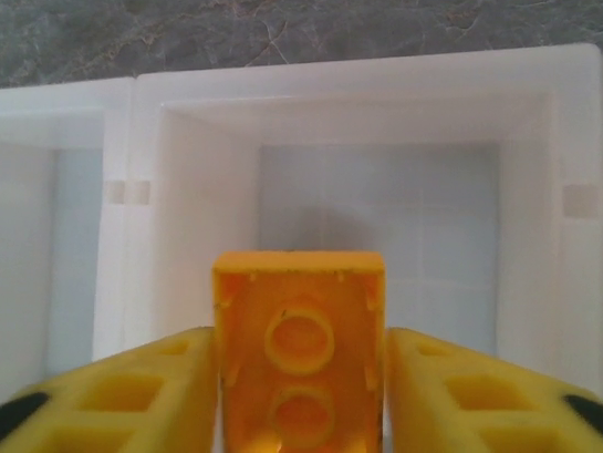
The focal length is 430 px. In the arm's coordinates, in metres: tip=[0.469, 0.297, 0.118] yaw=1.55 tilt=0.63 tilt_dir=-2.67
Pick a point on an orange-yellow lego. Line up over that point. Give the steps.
Orange-yellow lego: at (299, 345)
Spot straight below the gripper: (304, 348)
Error right in the image ≈ 0.001 m
Error up in the image ≈ 0.003 m
Image right, in the arm's axes = (cos(yaw), sin(yaw)) = (cos(1.55), sin(1.55)) = (0.021, 1.000)
Image up, in the arm's axes = (-sin(yaw), cos(yaw)) = (-1.000, 0.021)
Move = error right · image right + error up · image up = 0.001 · (0.021, 1.000) + 0.003 · (-1.000, 0.021) = (-0.003, 0.001) m
Target = tip + move = (0.469, 0.297) + (-0.003, 0.001) = (0.466, 0.298) m
Length of the move = √((-0.003)² + 0.001²) = 0.003 m
Lined up to begin with (within 0.02 m)? 0.003 < 0.02, so yes
